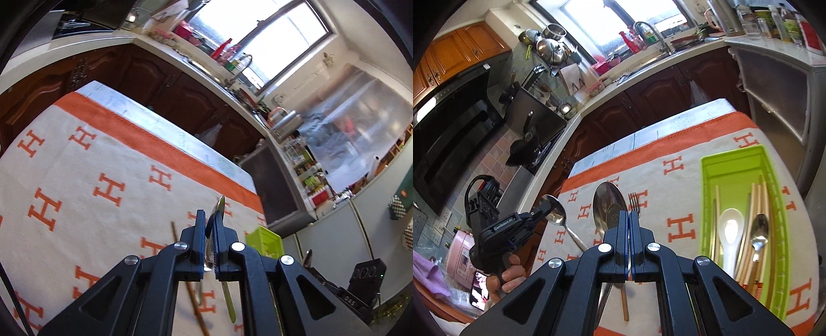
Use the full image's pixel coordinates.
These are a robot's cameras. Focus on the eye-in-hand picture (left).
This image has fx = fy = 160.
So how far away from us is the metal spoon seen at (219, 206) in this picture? 11.9 cm
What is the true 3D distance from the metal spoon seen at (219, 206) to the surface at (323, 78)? 183.4 cm
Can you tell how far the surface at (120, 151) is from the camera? 26.5 cm
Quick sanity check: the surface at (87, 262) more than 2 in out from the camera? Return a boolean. true
